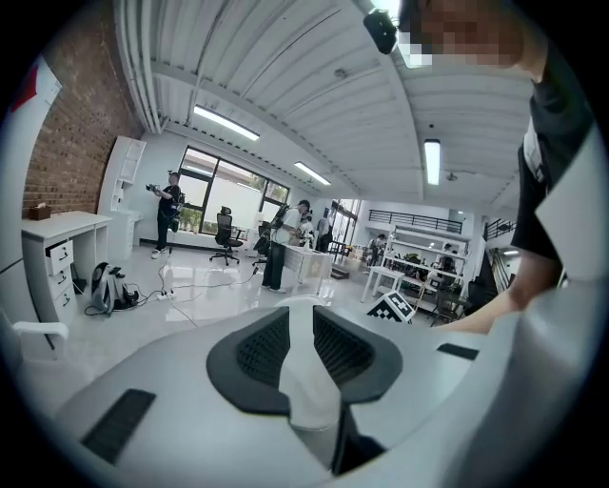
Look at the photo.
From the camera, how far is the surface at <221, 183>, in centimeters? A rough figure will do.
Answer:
About 331 centimeters
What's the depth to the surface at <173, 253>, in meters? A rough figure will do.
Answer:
About 2.32 meters
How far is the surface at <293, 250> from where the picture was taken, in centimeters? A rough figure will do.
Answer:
About 211 centimeters
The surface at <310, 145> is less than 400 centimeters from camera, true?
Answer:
Yep
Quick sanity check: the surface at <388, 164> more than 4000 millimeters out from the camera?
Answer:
Nope
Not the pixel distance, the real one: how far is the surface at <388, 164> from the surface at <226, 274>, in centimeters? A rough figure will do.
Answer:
About 360 centimeters
